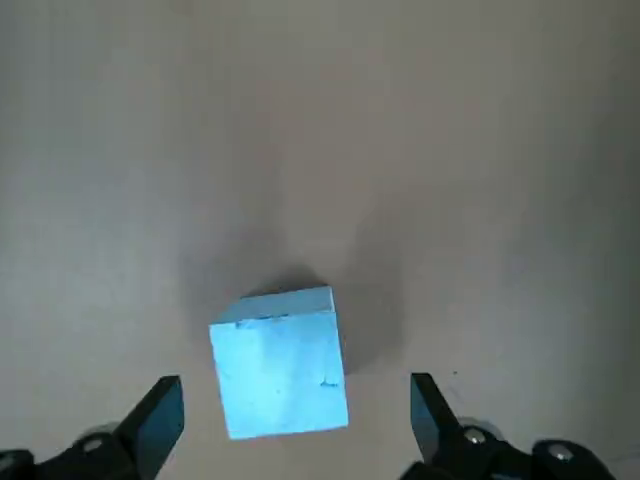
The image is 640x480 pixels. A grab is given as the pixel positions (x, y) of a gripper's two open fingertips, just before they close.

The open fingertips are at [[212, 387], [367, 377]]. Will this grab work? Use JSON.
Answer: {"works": true}

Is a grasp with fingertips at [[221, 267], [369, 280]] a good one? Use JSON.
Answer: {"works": false, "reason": "slips"}

